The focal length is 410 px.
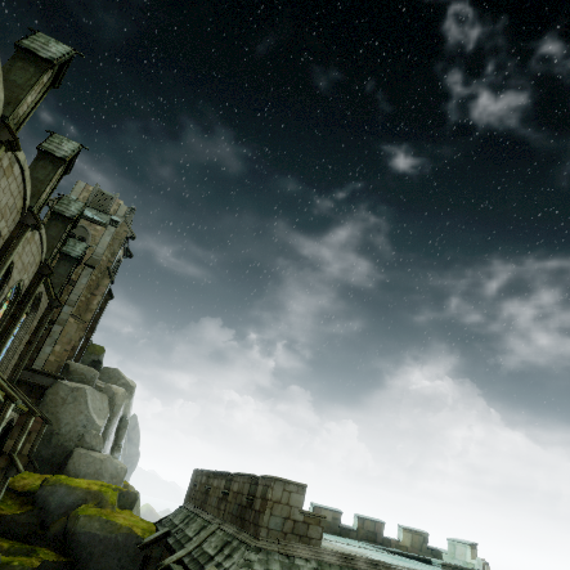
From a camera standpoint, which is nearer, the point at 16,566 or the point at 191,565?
the point at 191,565

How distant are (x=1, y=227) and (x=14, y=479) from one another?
15.3m

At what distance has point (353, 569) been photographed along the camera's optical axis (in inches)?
520

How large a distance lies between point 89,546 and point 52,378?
13.9 meters

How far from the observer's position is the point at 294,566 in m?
12.5

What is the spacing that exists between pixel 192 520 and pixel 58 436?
14566 mm

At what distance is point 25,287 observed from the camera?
2432 cm

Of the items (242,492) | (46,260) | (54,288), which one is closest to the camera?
(242,492)

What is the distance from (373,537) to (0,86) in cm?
3211

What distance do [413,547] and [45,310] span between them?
104 ft

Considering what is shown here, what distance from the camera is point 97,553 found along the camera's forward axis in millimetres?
20831

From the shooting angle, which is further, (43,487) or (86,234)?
(86,234)

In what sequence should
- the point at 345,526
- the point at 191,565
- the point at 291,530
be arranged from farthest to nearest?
1. the point at 345,526
2. the point at 191,565
3. the point at 291,530

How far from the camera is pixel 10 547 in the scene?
63.5 feet

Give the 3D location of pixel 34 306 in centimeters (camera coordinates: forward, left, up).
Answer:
(2826, 1670, -154)

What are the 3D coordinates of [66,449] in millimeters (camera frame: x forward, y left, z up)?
(28794, 15100, -11487)

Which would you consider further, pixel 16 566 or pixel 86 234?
pixel 86 234

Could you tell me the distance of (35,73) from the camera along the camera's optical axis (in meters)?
16.1

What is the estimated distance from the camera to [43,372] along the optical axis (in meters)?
30.8

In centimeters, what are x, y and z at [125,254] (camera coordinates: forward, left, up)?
(4119, 1552, 292)

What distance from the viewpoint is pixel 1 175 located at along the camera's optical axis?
16851mm

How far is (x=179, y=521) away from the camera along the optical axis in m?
21.1

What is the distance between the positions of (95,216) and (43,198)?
16.8 metres
